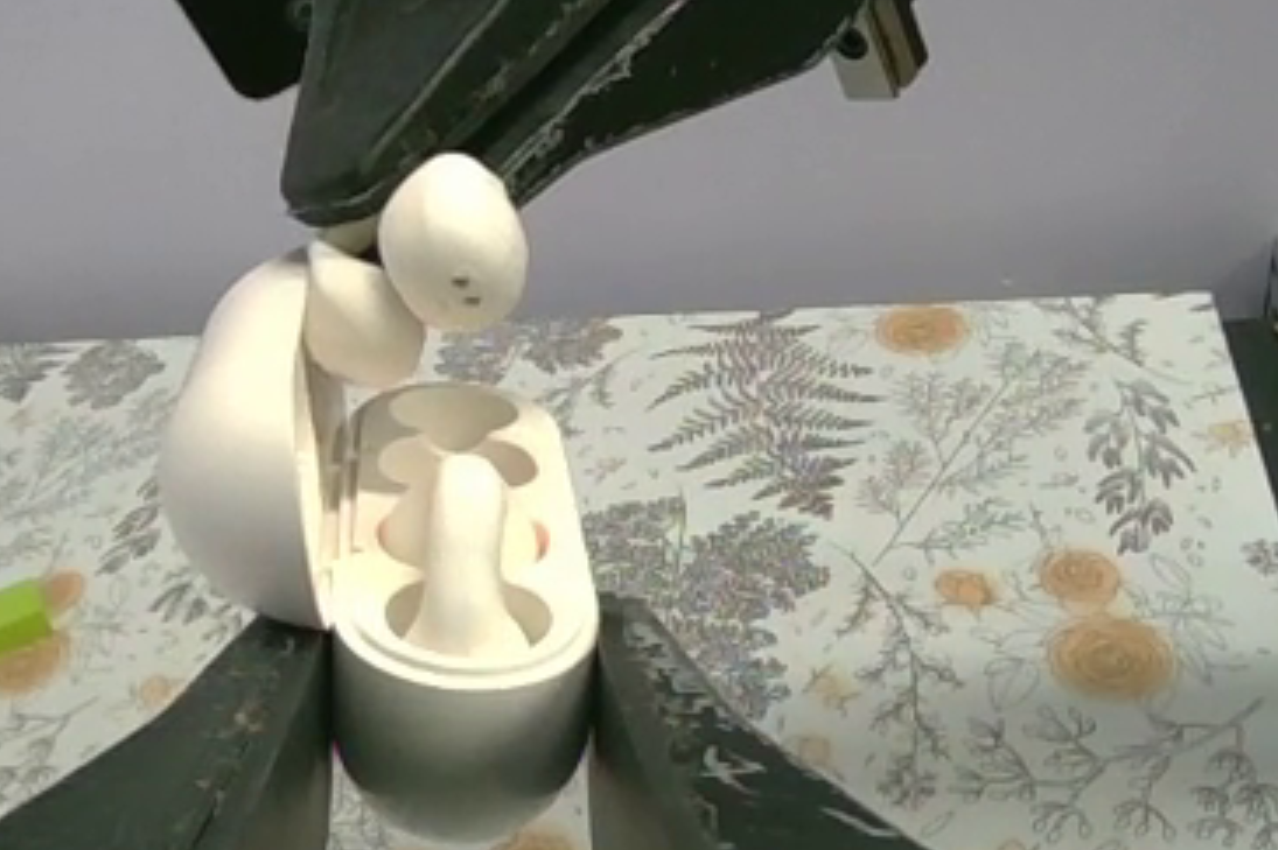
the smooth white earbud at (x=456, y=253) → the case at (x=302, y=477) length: 3 centimetres
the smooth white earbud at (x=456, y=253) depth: 14 centimetres
